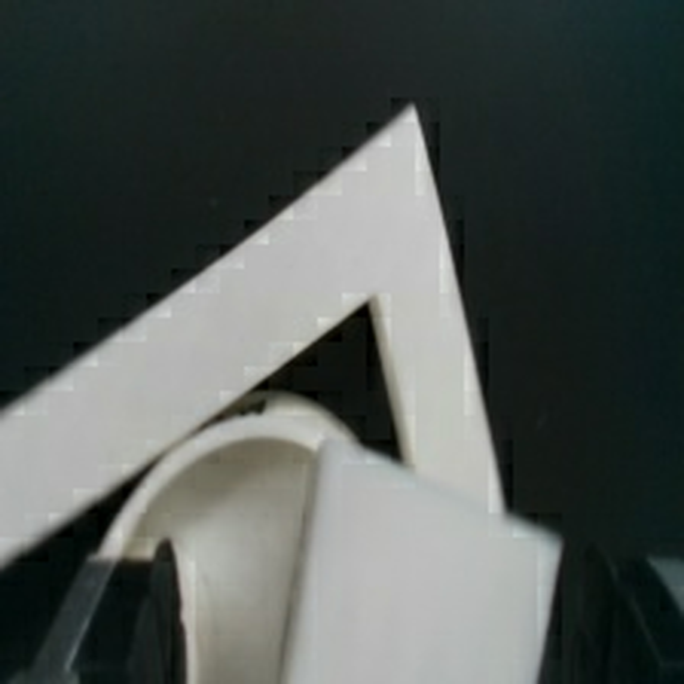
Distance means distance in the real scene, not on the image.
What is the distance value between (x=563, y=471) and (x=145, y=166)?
144mm

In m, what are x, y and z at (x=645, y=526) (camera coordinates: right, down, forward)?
(0.102, 0.036, 0.165)

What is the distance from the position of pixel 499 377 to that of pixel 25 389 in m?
0.147

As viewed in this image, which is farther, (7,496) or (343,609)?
(7,496)

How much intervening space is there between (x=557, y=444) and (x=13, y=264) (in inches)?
6.81

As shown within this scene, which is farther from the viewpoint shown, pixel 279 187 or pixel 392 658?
pixel 279 187

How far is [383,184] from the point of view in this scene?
0.402 feet

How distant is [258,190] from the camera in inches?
5.85

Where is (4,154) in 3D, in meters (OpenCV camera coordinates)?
(-0.101, -0.030, 0.142)

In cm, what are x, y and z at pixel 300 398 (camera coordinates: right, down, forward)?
(-1.4, 1.1, 15.0)

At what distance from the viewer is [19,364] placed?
5.73 inches

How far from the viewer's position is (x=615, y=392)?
6.36 inches

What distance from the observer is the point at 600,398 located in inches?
6.35

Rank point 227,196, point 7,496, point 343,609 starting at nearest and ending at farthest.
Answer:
1. point 343,609
2. point 7,496
3. point 227,196

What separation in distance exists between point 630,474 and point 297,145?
4.99 inches

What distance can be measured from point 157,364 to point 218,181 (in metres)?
0.042

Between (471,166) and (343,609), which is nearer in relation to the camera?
(343,609)

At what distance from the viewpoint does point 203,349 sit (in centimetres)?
12.1

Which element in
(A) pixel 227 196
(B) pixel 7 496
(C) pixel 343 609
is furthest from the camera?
(A) pixel 227 196

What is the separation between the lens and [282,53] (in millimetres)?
147

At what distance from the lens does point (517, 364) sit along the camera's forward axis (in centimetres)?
15.8

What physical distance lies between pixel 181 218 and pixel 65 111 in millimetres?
37

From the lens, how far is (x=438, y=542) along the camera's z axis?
67mm
